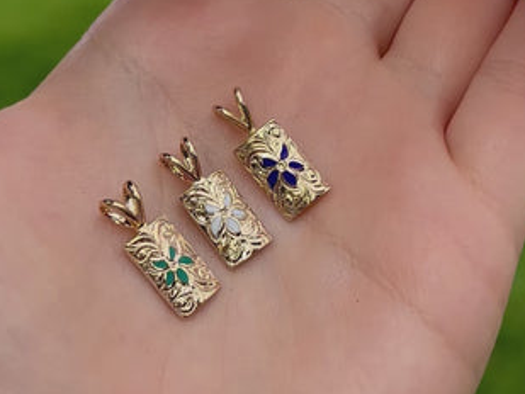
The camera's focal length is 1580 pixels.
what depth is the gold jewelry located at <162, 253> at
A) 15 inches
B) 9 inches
B
